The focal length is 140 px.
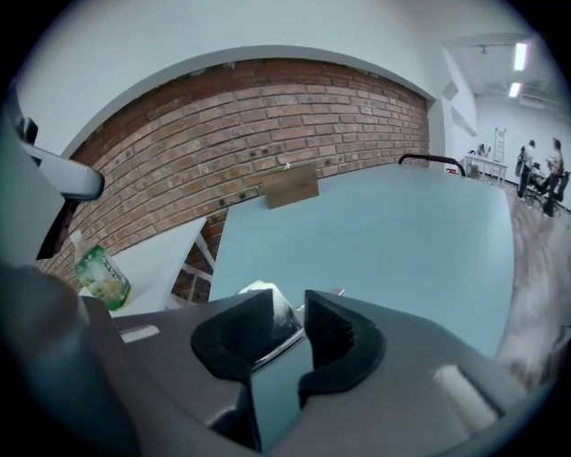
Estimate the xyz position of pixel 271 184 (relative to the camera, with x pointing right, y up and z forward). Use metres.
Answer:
(-0.044, 0.143, 0.424)

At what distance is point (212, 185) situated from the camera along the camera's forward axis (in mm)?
578

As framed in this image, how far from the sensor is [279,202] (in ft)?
1.494

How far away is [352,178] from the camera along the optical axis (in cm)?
60.3

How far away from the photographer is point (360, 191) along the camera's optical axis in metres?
0.436

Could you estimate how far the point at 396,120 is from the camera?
691 mm

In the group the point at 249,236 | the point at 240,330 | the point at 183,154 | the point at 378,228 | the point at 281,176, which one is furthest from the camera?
the point at 183,154

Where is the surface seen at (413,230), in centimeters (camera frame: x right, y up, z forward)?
(25.0, -0.5, 20.8)

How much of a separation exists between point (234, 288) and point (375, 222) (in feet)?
0.997

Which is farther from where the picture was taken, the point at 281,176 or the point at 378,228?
the point at 281,176

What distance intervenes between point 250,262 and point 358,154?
885 millimetres

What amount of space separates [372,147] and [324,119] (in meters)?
0.403

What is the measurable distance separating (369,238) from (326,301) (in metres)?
0.199

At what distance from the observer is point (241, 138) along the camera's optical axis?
0.531 meters

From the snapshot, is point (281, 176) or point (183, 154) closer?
point (281, 176)

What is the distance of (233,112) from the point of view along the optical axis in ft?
1.540

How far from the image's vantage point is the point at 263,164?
60.8 cm

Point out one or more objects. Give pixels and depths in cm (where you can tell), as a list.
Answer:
- brick wall [270, 132]: 55.4 cm
- bottle [104, 276]
